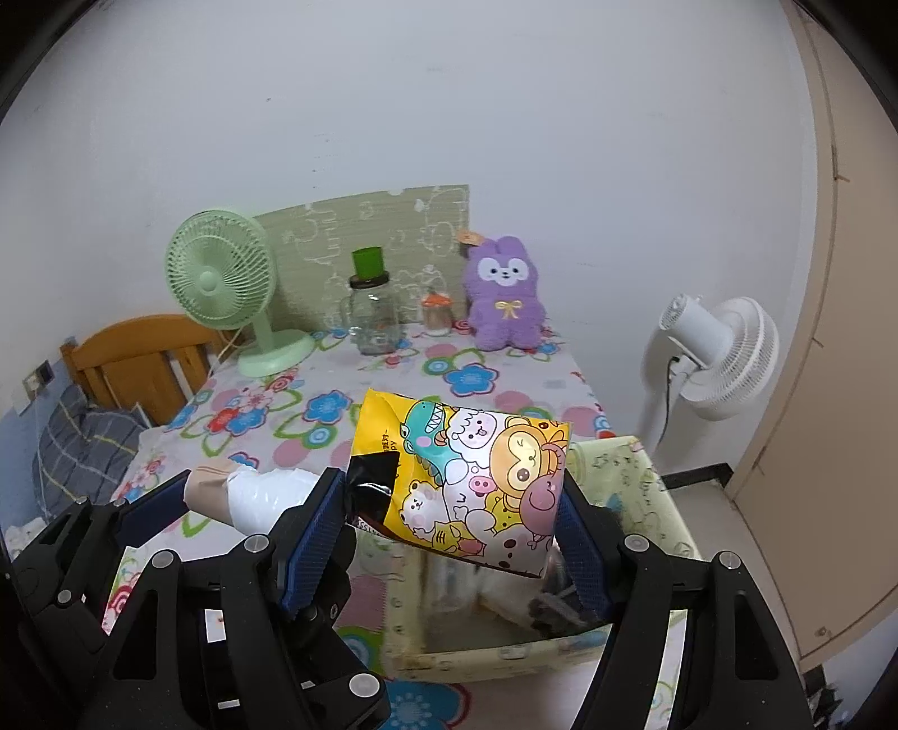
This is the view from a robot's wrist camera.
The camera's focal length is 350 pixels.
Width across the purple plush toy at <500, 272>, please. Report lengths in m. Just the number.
0.120
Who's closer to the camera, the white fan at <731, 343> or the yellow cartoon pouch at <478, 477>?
yellow cartoon pouch
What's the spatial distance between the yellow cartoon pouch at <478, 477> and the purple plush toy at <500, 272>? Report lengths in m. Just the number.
0.542
